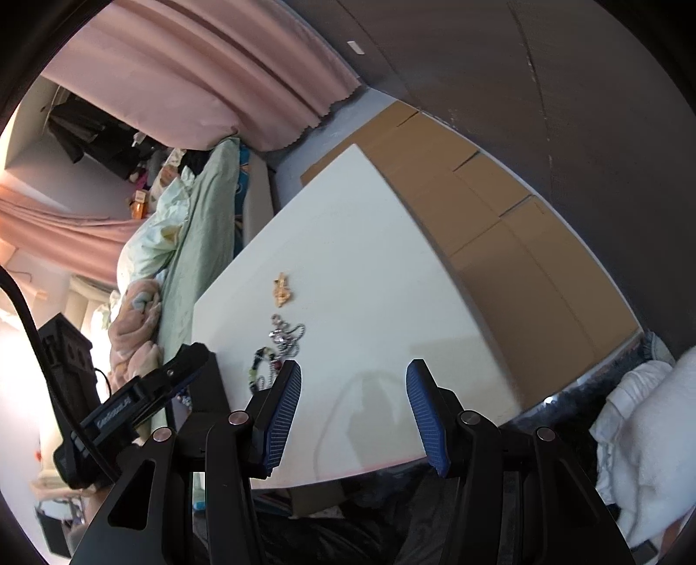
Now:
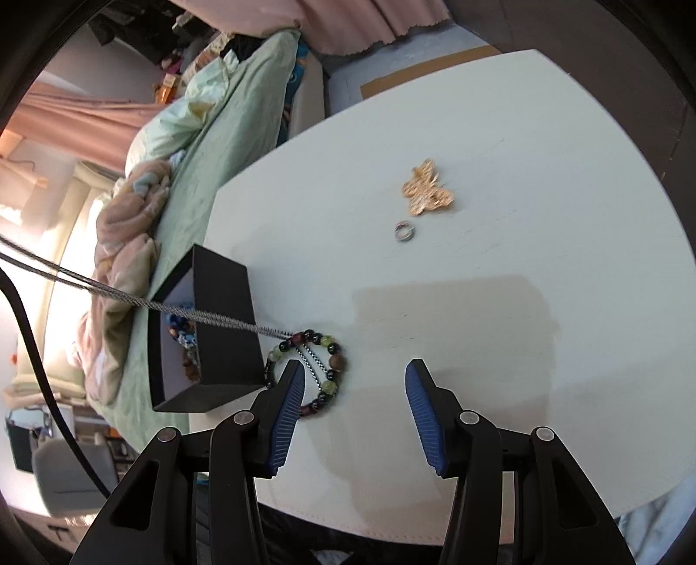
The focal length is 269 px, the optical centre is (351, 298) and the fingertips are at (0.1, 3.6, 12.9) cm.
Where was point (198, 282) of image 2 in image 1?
[190, 371]
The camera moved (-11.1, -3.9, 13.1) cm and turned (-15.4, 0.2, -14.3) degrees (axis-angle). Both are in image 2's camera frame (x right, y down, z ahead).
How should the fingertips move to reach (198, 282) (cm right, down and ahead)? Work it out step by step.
Same point in image 1: (190, 371)
Lens distortion: too large to triangulate
Estimated depth ≈ 17.7 cm
Right of the camera ≈ -11.5 cm
Down from the camera ≈ -1.2 cm
From the fingertips = (right, down, depth) − fingertips = (-11.5, -1.2, 17.7) − (0.1, 3.6, 12.9) = (-11.6, -4.8, 4.8) cm
Between the fingers? no
